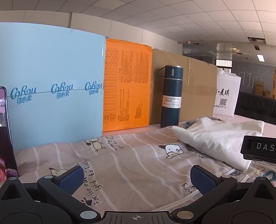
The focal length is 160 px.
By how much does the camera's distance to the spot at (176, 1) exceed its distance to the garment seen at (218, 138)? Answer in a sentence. The additional distance from the camera to the spot at (176, 1), beyond the garment seen at (218, 138), is 247.2 centimetres.
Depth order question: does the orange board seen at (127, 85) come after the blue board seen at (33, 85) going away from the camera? Yes
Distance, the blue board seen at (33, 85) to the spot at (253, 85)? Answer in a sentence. The distance from the blue board seen at (33, 85) to the spot at (253, 85) is 684.1 centimetres.
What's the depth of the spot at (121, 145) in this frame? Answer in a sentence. The spot at (121, 145) lies at roughly 41.3 centimetres from the camera.
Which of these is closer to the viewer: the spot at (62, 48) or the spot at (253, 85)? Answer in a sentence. In the depth comparison of the spot at (62, 48) and the spot at (253, 85), the closer one is the spot at (62, 48).
